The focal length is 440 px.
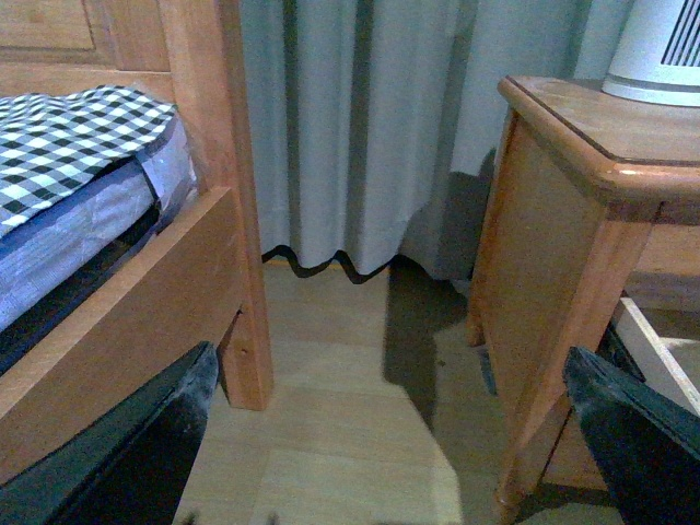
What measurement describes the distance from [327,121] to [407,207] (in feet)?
0.83

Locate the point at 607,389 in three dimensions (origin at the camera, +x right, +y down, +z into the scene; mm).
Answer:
(51, 24, 86)

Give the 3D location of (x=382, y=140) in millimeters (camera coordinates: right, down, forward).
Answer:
(62, -243, 828)

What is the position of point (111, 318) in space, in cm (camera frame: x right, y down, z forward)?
(-15.5, 3.2, 28.2)

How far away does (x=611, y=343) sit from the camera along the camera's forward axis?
1.247 ft

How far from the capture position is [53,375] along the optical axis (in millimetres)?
236

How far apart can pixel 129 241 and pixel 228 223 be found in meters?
0.14

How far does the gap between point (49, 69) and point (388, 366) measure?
64.2 cm

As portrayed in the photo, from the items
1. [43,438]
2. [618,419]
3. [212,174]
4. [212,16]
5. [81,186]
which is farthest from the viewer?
[212,174]

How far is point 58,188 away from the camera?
278 mm

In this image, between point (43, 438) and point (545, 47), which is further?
point (545, 47)

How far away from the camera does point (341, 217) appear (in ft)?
3.25

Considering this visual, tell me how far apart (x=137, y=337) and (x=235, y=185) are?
209mm

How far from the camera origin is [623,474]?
8.4 centimetres

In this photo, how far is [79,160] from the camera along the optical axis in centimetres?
30.3

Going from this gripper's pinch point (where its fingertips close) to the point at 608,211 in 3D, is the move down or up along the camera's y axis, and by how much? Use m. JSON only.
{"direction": "up", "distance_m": 0.064}

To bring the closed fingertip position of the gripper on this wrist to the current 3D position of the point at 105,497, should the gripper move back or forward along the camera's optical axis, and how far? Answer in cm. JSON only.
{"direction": "back", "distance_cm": 3.7}

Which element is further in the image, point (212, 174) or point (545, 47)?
point (545, 47)

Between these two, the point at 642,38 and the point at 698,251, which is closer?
the point at 698,251

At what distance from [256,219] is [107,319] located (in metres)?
0.29

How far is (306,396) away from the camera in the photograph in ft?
2.40

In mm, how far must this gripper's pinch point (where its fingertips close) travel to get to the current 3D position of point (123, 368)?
260

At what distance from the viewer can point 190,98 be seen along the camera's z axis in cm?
42.4

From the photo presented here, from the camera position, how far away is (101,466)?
64 mm

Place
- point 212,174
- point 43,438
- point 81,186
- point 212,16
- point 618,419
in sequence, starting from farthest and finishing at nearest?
point 212,174 → point 212,16 → point 81,186 → point 43,438 → point 618,419

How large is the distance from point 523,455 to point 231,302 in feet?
1.23

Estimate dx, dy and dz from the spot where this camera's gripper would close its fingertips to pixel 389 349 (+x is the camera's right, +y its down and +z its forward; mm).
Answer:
(68, 132, 733)
